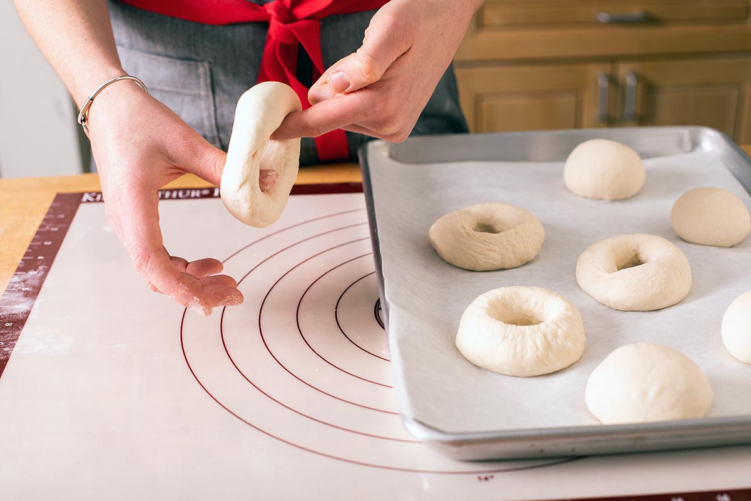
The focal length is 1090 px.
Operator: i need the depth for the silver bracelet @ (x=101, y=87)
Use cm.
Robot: 79.8 centimeters.
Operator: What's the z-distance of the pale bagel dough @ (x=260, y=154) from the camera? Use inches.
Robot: 29.9 inches.
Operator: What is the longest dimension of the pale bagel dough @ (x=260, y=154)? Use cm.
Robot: 10.0 centimeters.
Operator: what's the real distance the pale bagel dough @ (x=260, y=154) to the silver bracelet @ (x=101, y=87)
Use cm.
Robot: 13.7 centimeters.
